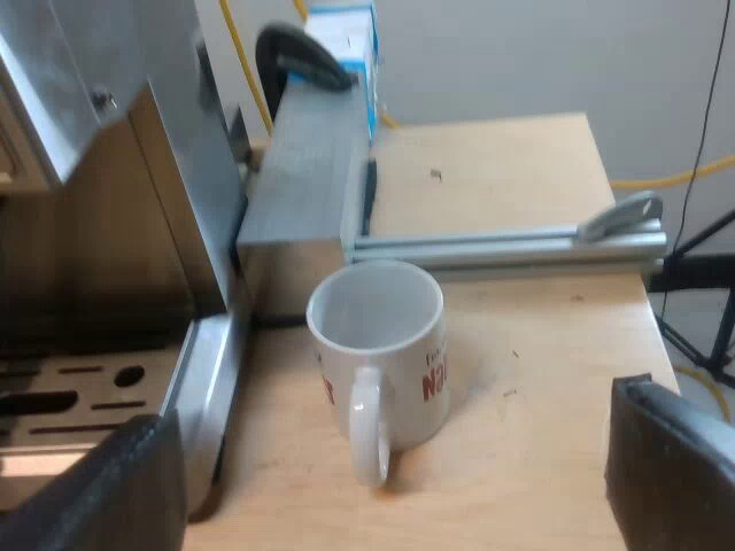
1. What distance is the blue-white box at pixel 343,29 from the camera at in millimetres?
748
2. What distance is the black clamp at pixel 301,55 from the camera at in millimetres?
668
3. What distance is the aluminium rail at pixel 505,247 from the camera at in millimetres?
527
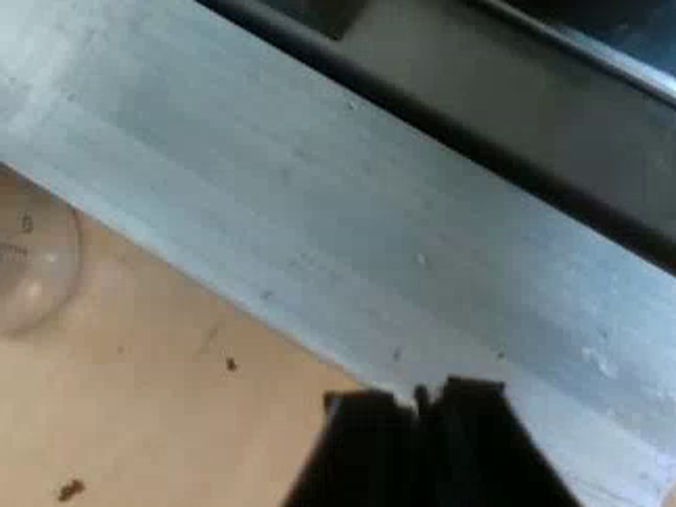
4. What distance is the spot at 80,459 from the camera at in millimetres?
307
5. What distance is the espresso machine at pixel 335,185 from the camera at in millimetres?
250
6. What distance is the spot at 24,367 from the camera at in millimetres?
311
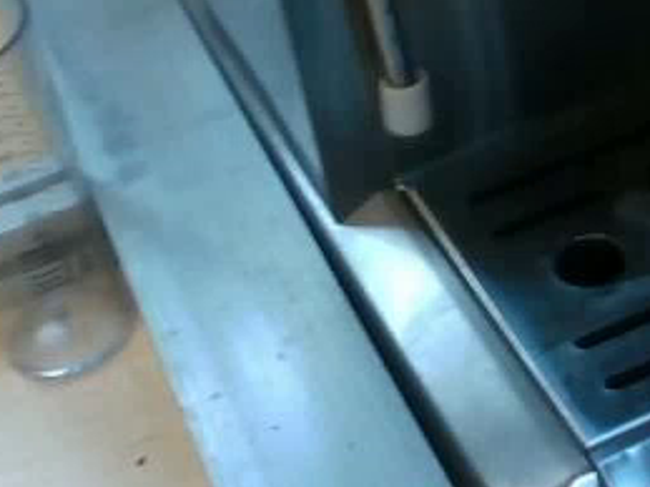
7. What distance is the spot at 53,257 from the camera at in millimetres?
451
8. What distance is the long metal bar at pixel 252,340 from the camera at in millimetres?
398
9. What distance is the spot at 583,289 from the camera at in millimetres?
377
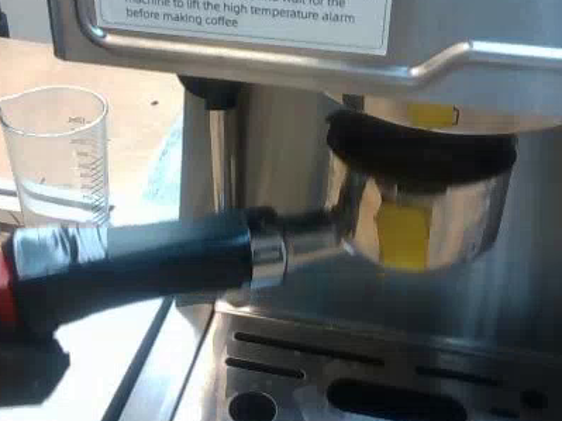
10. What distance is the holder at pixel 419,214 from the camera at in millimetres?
251
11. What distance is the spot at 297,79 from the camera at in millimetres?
204
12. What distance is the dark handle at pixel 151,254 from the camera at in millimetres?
259
